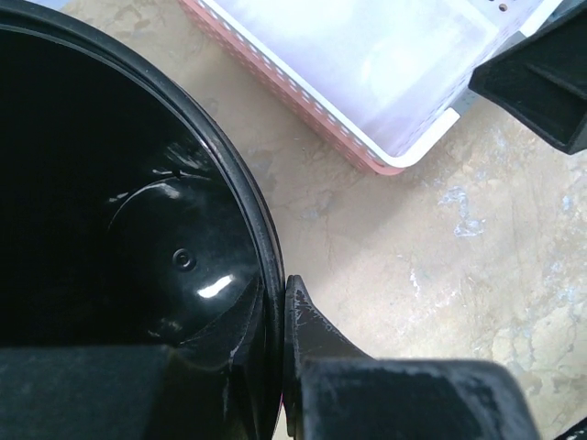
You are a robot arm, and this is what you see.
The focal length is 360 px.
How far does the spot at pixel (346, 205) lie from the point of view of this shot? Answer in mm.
It's about 387 mm away.

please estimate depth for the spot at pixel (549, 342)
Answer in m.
Approximately 0.389 m.

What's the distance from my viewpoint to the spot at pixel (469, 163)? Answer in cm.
The depth is 38.8 cm.

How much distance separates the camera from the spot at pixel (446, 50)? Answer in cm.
Approximately 35.2 cm.

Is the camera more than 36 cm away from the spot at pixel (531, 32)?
No

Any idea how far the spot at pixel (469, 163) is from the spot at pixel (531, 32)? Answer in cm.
Approximately 14.5 cm.

